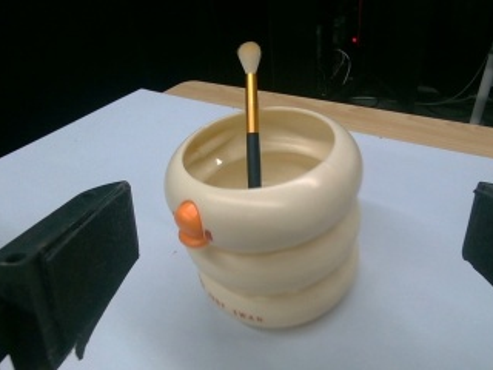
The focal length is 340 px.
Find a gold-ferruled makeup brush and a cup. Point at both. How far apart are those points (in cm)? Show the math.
Gold-ferruled makeup brush: at (248, 51), depth ≈ 19.7 cm
Cup: at (268, 235), depth ≈ 13.8 cm
Gap across the image ≈ 10.0 cm
Depth gap = 19.7 - 13.8 = 5.9 cm
Total distance = √(gap across the image² + depth gap²) = √(10.0² + 5.9²) = 11.6 cm
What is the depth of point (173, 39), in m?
1.324
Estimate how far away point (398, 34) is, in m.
1.552
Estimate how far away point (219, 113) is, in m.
0.441
